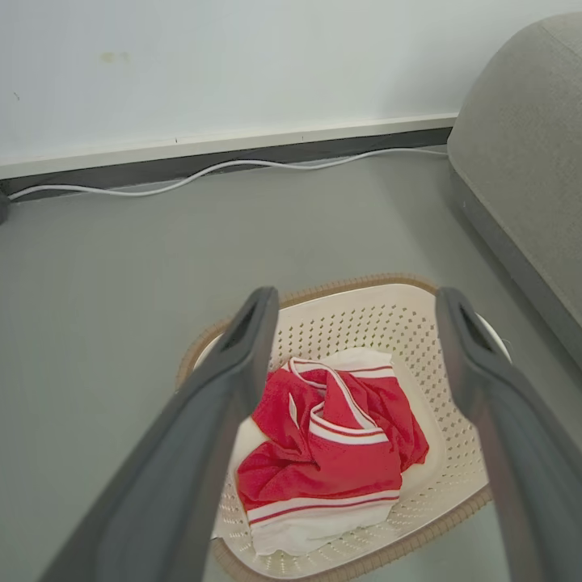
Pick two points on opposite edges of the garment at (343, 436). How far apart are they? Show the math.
Actual size ≈ 18.6 cm
Edges: (237, 481), (410, 409)
Apparent size = √((410 − 237)² + (481 − 409)²) = 187 px
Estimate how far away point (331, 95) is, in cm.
59.7
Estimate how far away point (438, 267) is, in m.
0.584
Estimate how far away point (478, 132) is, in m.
0.516
